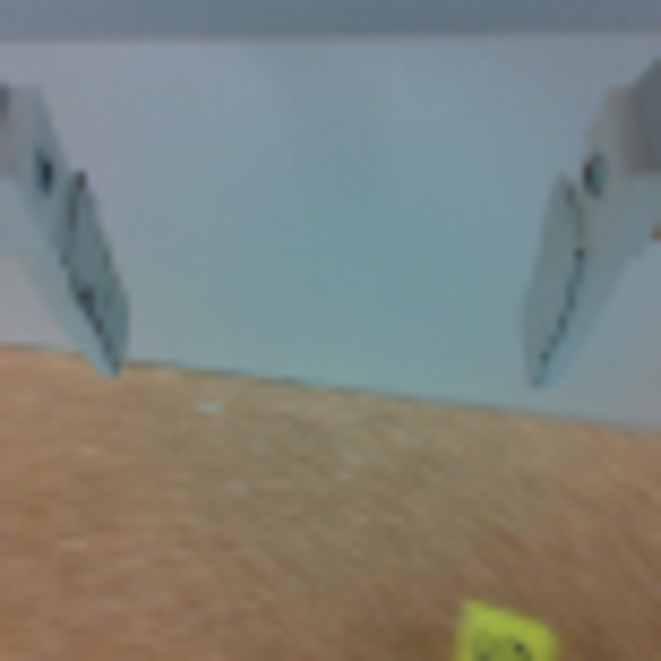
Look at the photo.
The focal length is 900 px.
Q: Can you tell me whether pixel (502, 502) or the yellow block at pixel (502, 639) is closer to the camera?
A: The yellow block at pixel (502, 639)
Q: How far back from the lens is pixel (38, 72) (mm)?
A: 363mm
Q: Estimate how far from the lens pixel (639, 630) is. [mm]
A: 396mm
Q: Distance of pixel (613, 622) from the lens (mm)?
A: 398mm
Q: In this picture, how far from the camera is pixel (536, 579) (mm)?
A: 409mm
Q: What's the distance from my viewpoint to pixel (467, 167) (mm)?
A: 363mm
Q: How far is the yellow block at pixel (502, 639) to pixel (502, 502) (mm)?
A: 86mm
